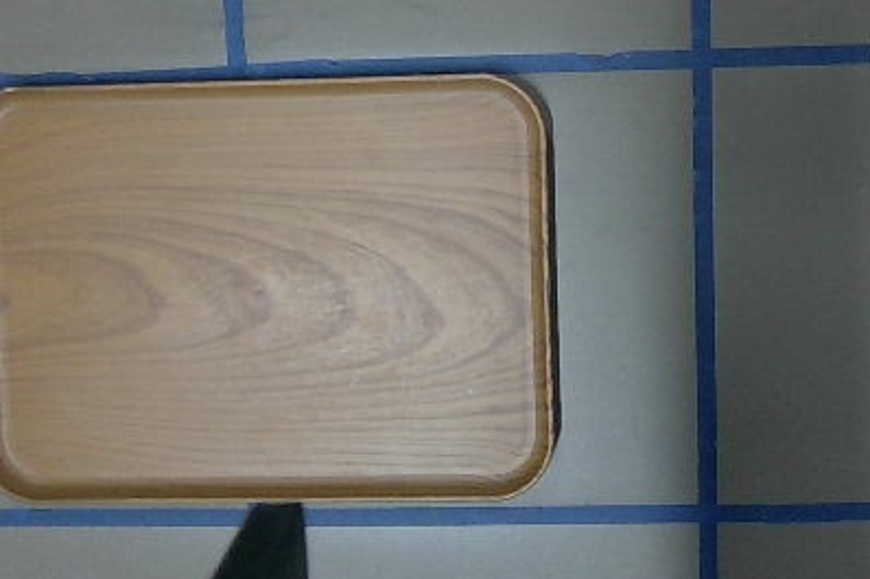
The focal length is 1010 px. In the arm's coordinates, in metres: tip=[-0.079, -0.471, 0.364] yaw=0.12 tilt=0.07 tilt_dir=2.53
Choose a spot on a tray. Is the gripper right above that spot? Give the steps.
Tray: at (252, 291)
Going straight down, the gripper lands at: (594, 230)
Offset right in the image: about -0.181 m
Offset up in the image: about -0.032 m
Image right, in the arm's axes = (cos(yaw), sin(yaw)) = (cos(0.12), sin(0.12)) = (0.993, 0.120)
Image up, in the arm's axes = (-sin(yaw), cos(yaw)) = (-0.120, 0.993)
Move = offset right * image right + offset up * image up = -0.181 * (0.993, 0.120) + (-0.032) * (-0.120, 0.993) = (-0.176, -0.053) m
New position = tip + move = (-0.079, -0.471) + (-0.176, -0.053) = (-0.255, -0.524) m
Length of the move = sqrt((-0.176)^2 + (-0.053)^2) = 0.184 m
Lined up (within 0.02 m)? 0.184 >= 0.02, so no
